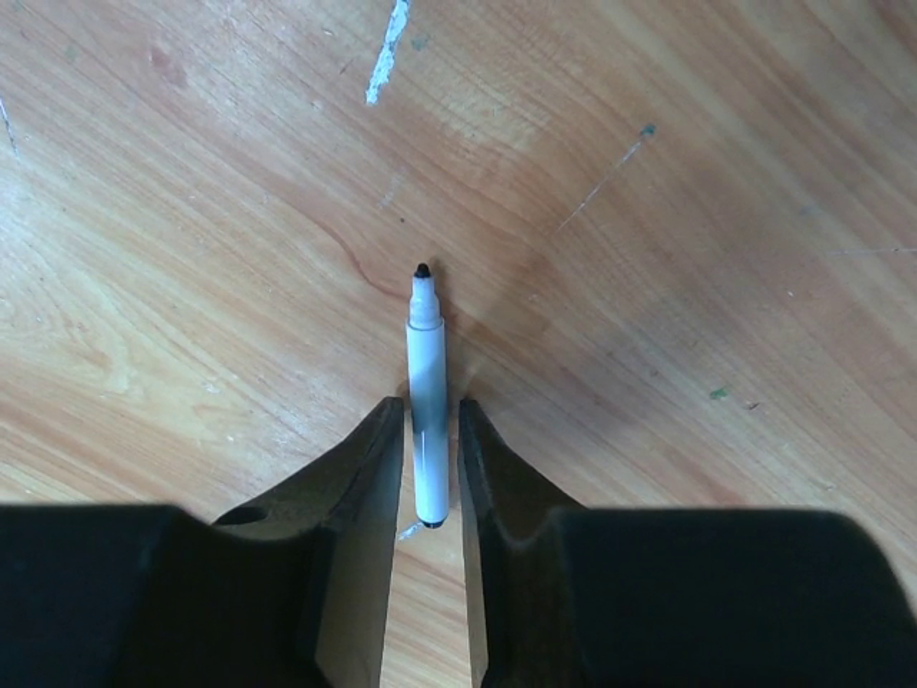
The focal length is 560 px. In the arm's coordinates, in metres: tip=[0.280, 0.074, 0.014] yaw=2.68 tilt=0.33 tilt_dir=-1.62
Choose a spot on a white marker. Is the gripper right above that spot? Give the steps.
White marker: at (424, 328)
Where the gripper would land: (430, 413)
Offset right in the image ≈ 0.000 m
Offset up in the image ≈ 0.029 m
Image right, in the arm's axes = (cos(yaw), sin(yaw)) = (cos(2.68), sin(2.68)) = (-0.895, 0.445)
Image up, in the arm's axes = (-sin(yaw), cos(yaw)) = (-0.445, -0.895)
Move = offset right × image right + offset up × image up = 0.000 × (-0.895, 0.445) + 0.029 × (-0.445, -0.895) = (-0.013, -0.026) m
Goal = tip + move = (0.280, 0.074) + (-0.013, -0.026) = (0.267, 0.048) m
Distance to move = √((-0.013)² + (-0.026)²) = 0.029 m
Lined up (within 0.02 m)? 0.029 ≥ 0.02, so no
